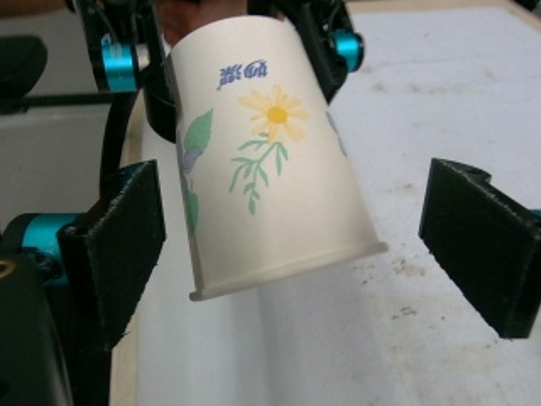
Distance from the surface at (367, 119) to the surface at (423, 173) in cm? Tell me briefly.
Estimated: 7.9 cm.
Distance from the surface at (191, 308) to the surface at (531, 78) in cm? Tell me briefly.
Estimated: 43.5 cm.
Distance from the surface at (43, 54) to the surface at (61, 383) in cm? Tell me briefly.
Estimated: 40.7 cm.
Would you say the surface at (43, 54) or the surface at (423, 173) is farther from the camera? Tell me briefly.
The surface at (43, 54), it's more distant.
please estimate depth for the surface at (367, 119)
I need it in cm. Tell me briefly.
Its depth is about 35.1 cm.
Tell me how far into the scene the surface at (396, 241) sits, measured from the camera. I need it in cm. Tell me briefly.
The camera is 26.0 cm from the surface at (396, 241).
